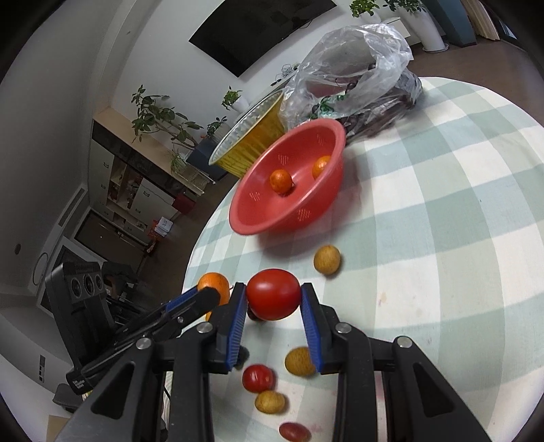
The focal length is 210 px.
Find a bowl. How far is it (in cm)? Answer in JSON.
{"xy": [257, 209], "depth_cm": 32.3}
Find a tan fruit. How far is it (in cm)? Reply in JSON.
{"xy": [299, 364], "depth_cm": 14.1}
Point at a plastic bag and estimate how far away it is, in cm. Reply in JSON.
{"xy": [374, 74], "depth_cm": 15.7}
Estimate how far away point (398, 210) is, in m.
0.172
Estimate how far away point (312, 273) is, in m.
0.212
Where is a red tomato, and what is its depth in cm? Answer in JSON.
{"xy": [272, 292], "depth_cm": 10.9}
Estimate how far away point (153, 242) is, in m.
4.005
